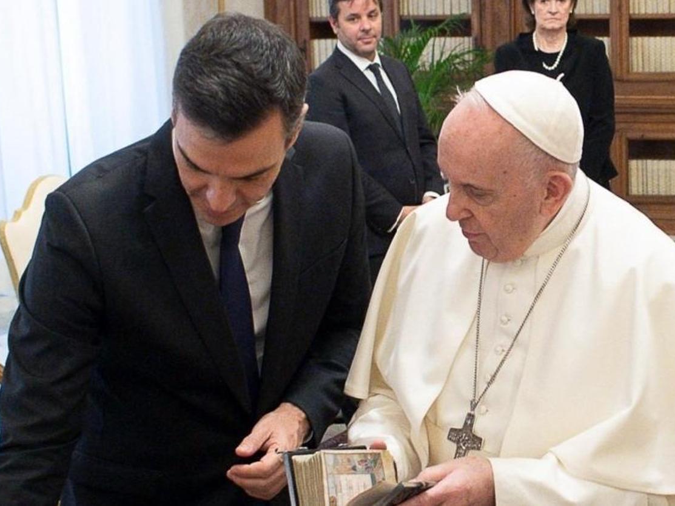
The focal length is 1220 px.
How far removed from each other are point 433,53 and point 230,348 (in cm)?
733

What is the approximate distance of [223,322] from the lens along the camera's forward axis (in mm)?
2268

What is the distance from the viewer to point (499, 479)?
232 centimetres

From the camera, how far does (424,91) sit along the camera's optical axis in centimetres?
850

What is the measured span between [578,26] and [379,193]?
4930 mm

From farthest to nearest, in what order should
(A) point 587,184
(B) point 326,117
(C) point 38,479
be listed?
(B) point 326,117, (A) point 587,184, (C) point 38,479

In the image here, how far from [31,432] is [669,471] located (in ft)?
3.95

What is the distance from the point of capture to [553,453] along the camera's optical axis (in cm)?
237

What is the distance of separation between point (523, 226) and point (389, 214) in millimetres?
2989

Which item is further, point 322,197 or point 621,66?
point 621,66

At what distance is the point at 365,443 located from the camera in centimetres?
250

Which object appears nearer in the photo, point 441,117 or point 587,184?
point 587,184

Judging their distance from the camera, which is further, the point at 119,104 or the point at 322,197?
the point at 119,104

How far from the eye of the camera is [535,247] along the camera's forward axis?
2.49 metres

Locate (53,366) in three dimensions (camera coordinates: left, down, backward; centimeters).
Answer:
(49, 20, -211)

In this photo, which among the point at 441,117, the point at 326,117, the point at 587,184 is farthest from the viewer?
the point at 441,117

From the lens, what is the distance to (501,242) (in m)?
2.41

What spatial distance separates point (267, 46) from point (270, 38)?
31 mm

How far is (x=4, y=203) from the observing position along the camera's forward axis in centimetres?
850

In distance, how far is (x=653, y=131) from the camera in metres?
9.38

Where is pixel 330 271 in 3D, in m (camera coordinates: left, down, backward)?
(0.01, 0.04, -2.47)

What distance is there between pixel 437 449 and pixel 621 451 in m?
0.41

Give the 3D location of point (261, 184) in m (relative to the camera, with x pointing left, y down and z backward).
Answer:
(0.13, -0.12, -2.07)
